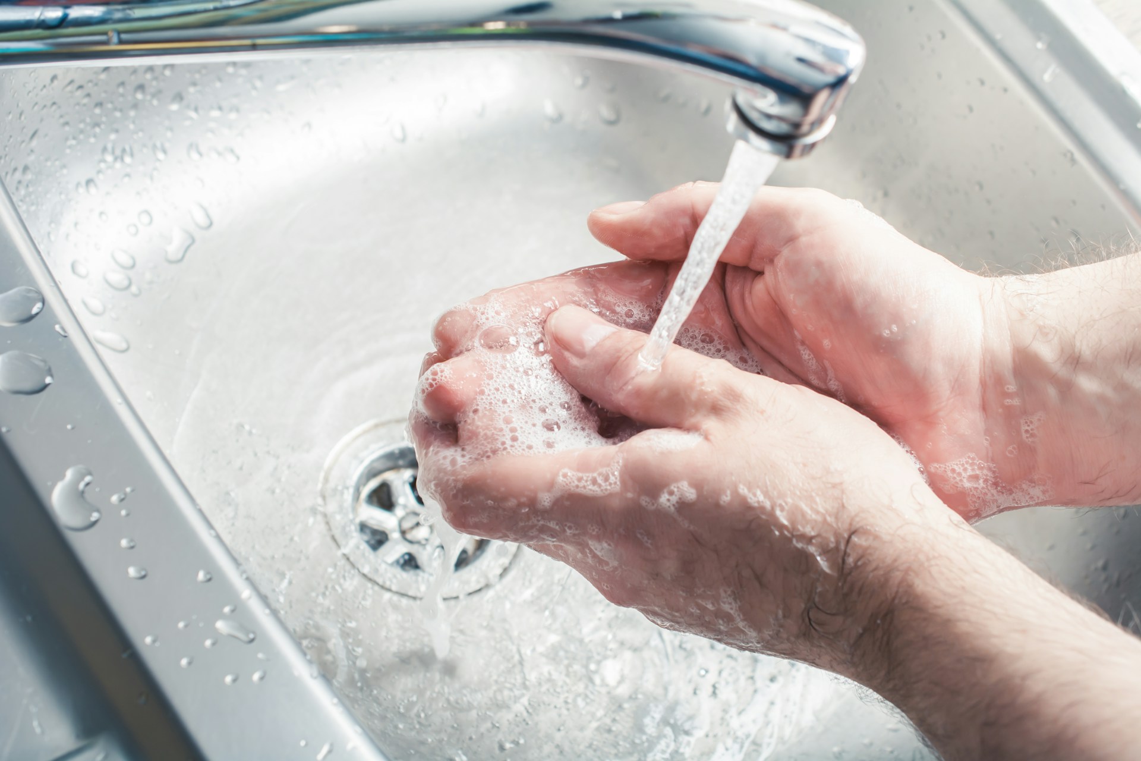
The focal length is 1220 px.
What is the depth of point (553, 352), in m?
0.39
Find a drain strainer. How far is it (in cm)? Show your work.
Pixel: (395, 517)
Edges: (333, 450), (468, 592)
Size in the image = √((468 - 333)² + (592 - 450)²) = 196 px
Physical size ≈ 7.2 cm
Distance from the camera = focal length · physical size / size in the image = 1220 · 7.2 / 196 = 44.8 cm
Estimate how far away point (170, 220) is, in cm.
47.9
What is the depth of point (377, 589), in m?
0.44
